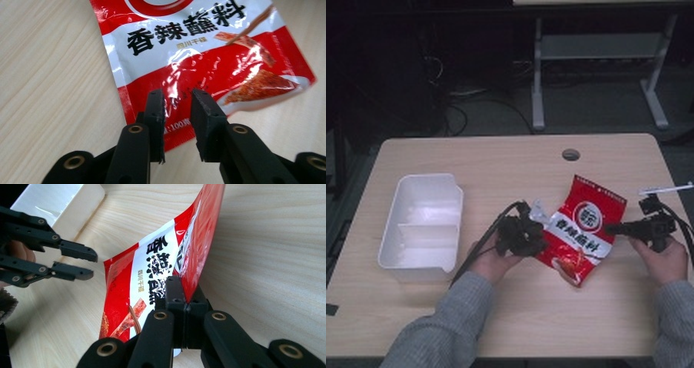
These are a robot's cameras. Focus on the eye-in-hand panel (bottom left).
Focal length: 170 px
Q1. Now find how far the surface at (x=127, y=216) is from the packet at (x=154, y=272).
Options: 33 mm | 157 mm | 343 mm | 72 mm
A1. 157 mm

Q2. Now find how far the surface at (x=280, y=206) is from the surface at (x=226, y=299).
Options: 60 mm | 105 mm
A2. 105 mm

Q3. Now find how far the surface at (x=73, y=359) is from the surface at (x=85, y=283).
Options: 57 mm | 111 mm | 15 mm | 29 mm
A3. 111 mm

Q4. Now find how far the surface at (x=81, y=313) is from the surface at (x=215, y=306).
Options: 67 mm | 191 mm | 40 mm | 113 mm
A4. 191 mm

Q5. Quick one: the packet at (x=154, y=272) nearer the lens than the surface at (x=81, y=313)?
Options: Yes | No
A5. Yes

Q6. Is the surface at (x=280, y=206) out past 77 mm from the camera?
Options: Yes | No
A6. Yes

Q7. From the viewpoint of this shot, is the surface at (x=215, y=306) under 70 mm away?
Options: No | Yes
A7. No

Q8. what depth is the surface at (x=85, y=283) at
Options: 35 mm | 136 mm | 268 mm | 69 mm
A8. 268 mm

